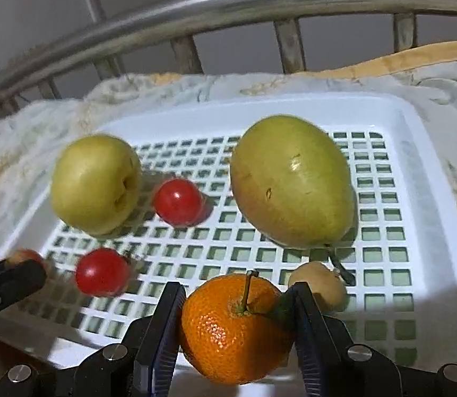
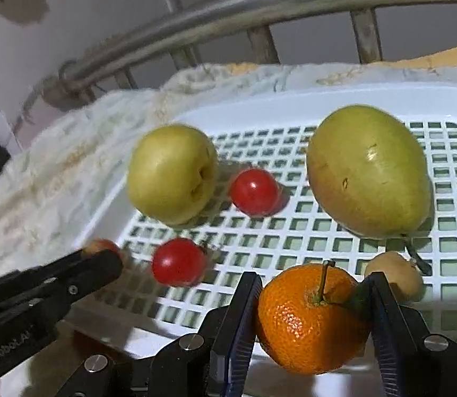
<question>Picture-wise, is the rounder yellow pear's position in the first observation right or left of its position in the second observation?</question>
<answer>left</answer>
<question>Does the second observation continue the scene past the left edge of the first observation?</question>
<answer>yes</answer>
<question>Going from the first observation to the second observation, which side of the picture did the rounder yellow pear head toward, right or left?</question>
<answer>right</answer>
